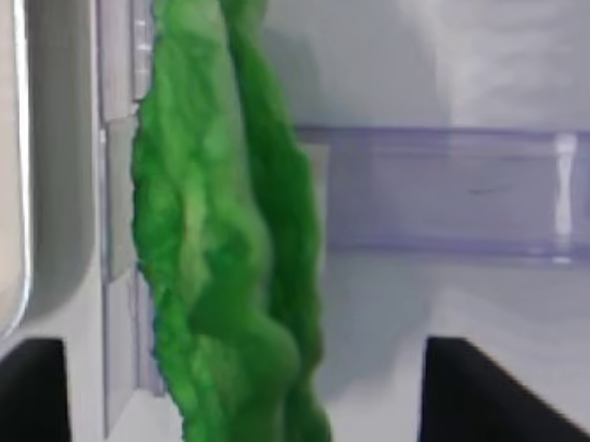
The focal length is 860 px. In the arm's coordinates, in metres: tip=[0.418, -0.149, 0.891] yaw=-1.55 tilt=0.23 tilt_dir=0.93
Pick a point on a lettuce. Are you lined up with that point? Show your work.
Lettuce: at (225, 352)
Going straight down, the gripper lands at: (242, 394)
Offset right in the image ≈ -0.001 m
Offset up in the image ≈ 0.010 m
Image right, in the arm's axes = (cos(yaw), sin(yaw)) = (cos(-1.55), sin(-1.55)) = (0.021, -1.000)
Image up, in the arm's axes = (-sin(yaw), cos(yaw)) = (1.000, 0.021)
Move = offset right × image right + offset up × image up = -0.001 × (0.021, -1.000) + 0.010 × (1.000, 0.021) = (0.010, 0.001) m
Goal = tip + move = (0.418, -0.149) + (0.010, 0.001) = (0.428, -0.148) m
Length of the move = √(0.010² + 0.001²) = 0.010 m
Lined up (within 0.02 m)? 0.010 < 0.02, so yes
